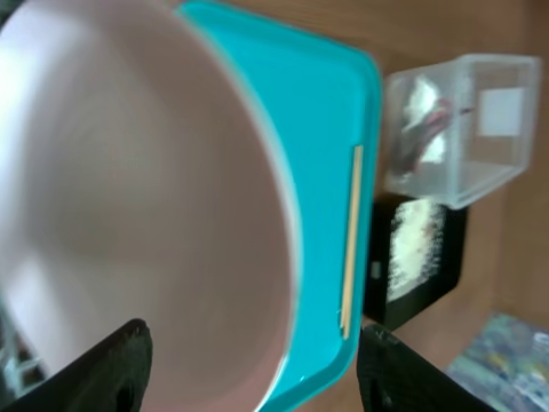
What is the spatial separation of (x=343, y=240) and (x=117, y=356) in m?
0.428

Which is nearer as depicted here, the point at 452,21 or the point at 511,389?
the point at 452,21

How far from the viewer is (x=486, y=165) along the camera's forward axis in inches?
27.30

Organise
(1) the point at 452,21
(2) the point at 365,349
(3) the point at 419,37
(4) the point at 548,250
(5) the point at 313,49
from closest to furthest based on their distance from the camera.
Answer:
1. (2) the point at 365,349
2. (5) the point at 313,49
3. (3) the point at 419,37
4. (1) the point at 452,21
5. (4) the point at 548,250

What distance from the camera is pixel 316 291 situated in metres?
0.458

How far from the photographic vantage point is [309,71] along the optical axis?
394mm

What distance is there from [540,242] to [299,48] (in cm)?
88.4

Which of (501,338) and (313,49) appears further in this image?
(501,338)

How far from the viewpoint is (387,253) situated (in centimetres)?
50.4

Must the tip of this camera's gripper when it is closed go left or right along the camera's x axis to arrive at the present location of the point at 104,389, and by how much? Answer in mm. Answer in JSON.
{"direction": "left", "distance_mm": 25}

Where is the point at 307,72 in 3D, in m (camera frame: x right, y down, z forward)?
(0.034, -0.140, 0.392)

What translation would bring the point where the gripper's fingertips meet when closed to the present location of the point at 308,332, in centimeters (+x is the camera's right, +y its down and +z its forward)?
(4.7, 12.2, 36.4)

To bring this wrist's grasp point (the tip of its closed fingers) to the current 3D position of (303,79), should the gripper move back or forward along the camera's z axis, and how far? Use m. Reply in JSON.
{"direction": "forward", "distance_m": 0.294}

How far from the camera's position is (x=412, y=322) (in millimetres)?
679

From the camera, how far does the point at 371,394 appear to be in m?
0.087

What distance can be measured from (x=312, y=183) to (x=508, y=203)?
77.9cm

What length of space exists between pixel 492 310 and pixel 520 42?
26.65 inches

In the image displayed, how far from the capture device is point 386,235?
1.647ft

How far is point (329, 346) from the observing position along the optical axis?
0.496m

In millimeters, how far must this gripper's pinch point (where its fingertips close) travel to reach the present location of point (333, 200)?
370

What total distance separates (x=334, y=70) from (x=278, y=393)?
37.7cm

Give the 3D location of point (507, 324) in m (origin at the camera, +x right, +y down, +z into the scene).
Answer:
(0.625, 0.319, 1.022)

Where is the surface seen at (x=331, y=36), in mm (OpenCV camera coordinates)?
(62, -186, 410)

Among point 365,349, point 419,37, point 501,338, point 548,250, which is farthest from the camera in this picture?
point 501,338

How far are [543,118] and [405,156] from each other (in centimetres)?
60.6

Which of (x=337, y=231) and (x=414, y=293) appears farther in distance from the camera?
(x=414, y=293)

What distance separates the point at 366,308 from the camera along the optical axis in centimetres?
53.7
